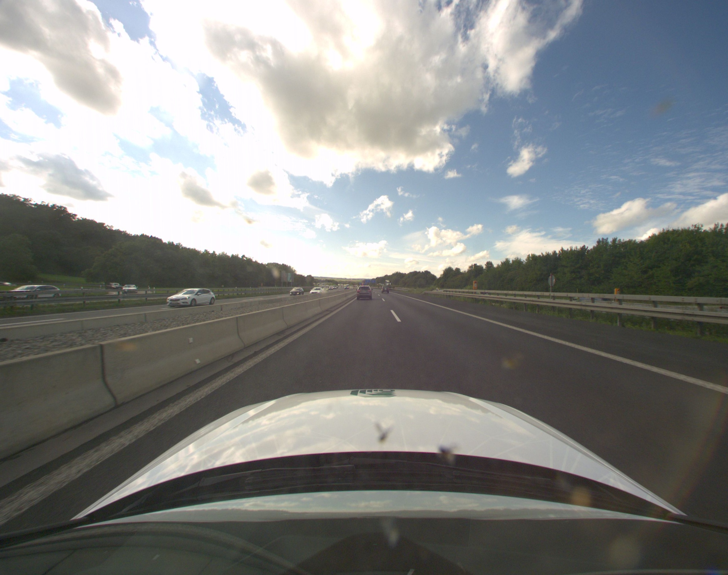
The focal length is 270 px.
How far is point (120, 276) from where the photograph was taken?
72473 mm

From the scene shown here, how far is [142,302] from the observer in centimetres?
2364

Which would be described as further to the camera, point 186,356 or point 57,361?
point 186,356

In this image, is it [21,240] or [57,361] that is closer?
[57,361]

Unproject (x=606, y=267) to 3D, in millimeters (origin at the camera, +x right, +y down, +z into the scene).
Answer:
(45763, -3595, 52571)

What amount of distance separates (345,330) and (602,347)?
282 inches

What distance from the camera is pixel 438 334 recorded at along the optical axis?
8554 mm

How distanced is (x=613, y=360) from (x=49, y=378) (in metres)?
8.77

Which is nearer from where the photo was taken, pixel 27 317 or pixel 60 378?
pixel 60 378

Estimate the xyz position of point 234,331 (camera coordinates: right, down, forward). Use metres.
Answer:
(-3.43, 1.14, 6.95)

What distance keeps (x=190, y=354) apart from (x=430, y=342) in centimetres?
551

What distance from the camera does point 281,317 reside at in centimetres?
1038

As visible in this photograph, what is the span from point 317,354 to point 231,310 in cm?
574

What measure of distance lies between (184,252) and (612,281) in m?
103

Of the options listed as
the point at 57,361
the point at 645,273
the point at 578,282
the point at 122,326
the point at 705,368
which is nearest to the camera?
the point at 57,361

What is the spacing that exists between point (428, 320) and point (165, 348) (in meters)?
9.63

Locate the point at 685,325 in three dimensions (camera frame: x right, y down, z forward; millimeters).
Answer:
(10652, 1323, 9178)

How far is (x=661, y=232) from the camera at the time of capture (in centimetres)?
4744

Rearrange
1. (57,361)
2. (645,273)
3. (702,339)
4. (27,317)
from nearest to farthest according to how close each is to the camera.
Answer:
(57,361), (702,339), (27,317), (645,273)

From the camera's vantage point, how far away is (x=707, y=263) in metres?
39.1

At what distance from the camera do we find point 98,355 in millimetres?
3571

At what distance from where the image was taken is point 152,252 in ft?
227

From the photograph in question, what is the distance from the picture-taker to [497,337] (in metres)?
7.80
